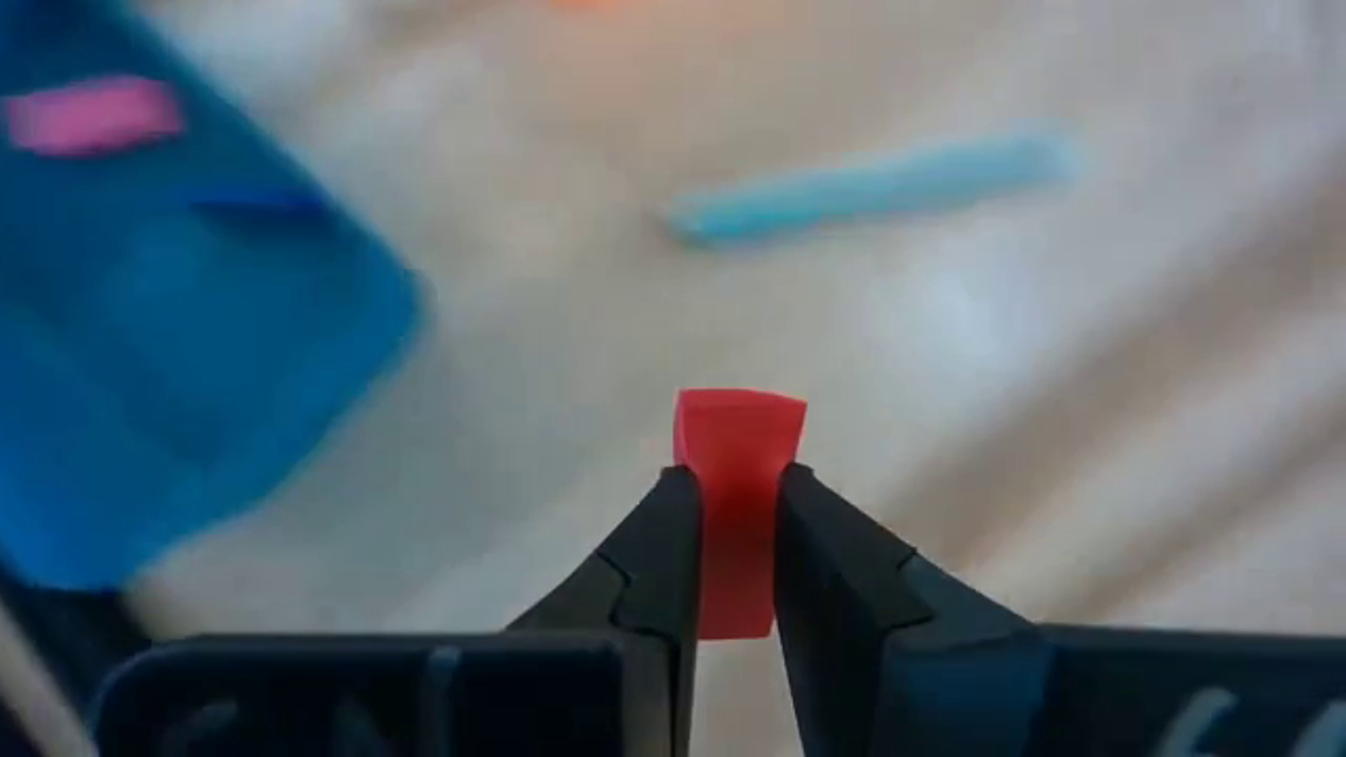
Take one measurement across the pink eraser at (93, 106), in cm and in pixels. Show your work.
True span: about 2.7 cm
Opposite edges: (88, 79), (102, 154)
Span in the image = sqrt((102 - 88)^2 + (154 - 79)^2) = 76 px
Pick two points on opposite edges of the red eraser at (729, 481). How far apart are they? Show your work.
True span: about 3.7 cm
Opposite edges: (705, 637), (744, 390)
Span in the image = sqrt((744 - 705)^2 + (637 - 390)^2) = 250 px
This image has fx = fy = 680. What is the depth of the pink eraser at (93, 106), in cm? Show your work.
Distance from the camera = focal length * true span / span in the image = 680 * 2.7 / 76 = 24.2 cm
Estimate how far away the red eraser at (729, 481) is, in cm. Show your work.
Distance from the camera = focal length * true span / span in the image = 680 * 3.7 / 250 = 10.1 cm
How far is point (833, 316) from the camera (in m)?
0.235
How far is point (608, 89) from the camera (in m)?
0.236
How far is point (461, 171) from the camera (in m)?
0.235
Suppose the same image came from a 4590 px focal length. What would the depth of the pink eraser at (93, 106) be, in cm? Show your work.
Distance from the camera = focal length * true span / span in the image = 4590 * 2.7 / 76 = 163.1 cm
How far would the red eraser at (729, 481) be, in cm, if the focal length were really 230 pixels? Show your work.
Distance from the camera = focal length * true span / span in the image = 230 * 3.7 / 250 = 3.4 cm
